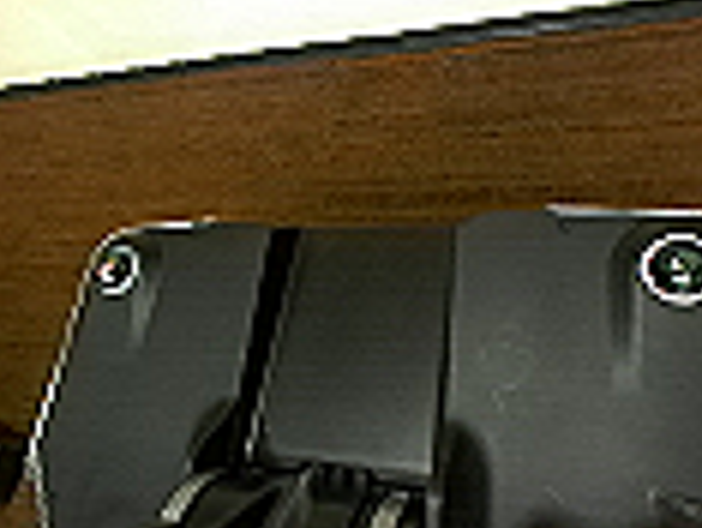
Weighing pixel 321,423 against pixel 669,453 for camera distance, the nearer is pixel 669,453.
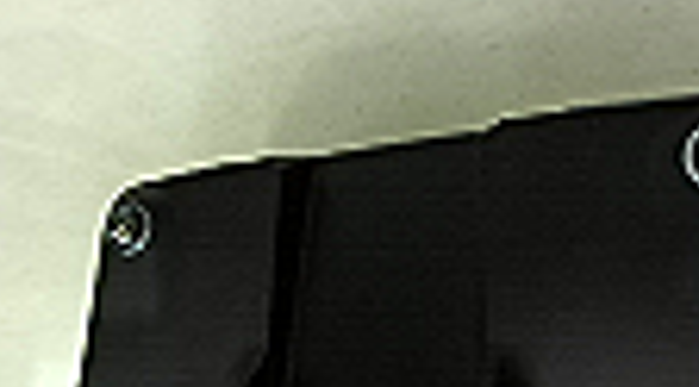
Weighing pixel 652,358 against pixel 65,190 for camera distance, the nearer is pixel 652,358.
